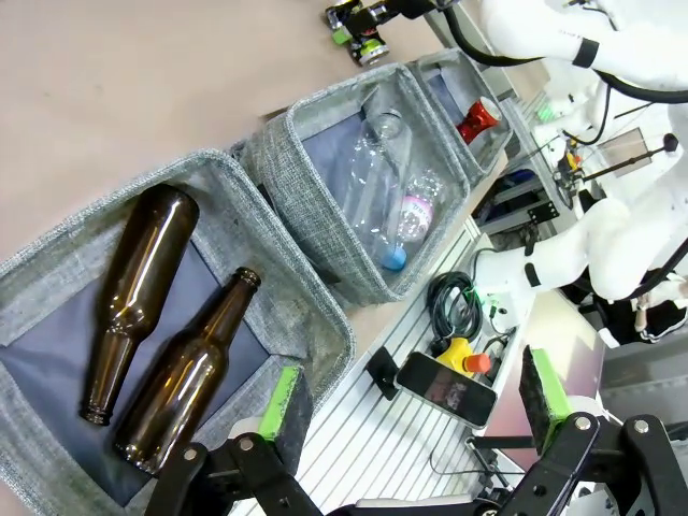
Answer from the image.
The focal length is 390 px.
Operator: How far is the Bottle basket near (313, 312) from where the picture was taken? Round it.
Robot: around 0.36m
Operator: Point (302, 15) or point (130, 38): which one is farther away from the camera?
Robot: point (302, 15)
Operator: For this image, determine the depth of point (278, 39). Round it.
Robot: around 0.49m
